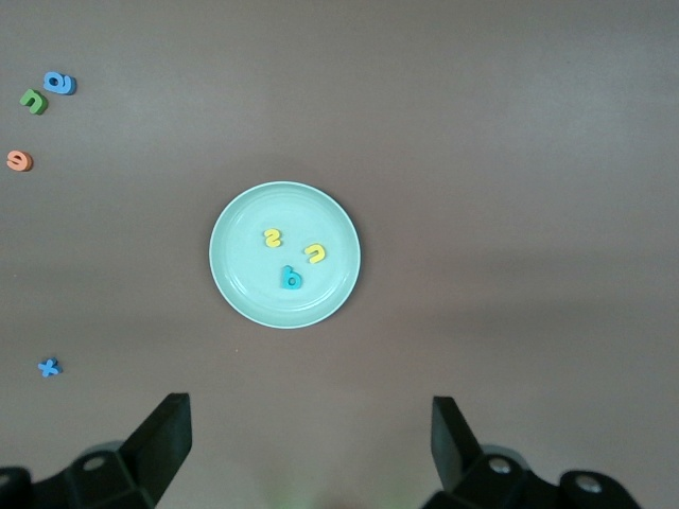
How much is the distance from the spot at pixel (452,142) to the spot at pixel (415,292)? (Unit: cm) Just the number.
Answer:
20.6
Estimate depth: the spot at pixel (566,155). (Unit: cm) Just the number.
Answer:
53.3
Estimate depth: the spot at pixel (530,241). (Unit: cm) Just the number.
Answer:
55.8
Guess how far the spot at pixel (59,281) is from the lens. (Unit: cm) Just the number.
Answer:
57.7
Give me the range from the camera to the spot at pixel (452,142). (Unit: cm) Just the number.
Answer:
53.1
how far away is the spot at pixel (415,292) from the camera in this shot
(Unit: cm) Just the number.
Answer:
57.5
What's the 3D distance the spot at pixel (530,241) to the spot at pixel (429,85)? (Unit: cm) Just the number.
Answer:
24.8
